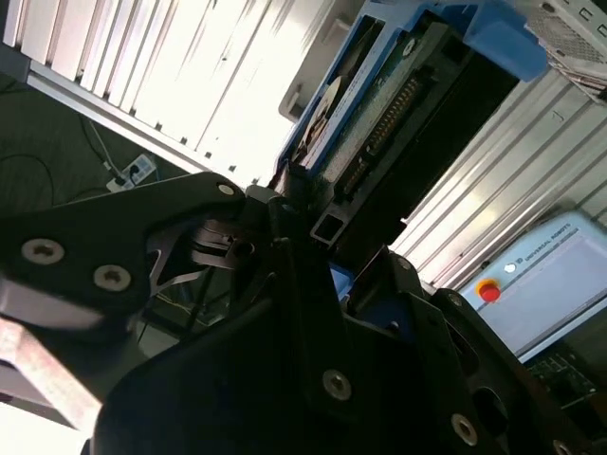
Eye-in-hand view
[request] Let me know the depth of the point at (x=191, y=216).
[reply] 9.8 cm
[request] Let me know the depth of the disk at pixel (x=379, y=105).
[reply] 11.7 cm
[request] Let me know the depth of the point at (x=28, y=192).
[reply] 156.6 cm
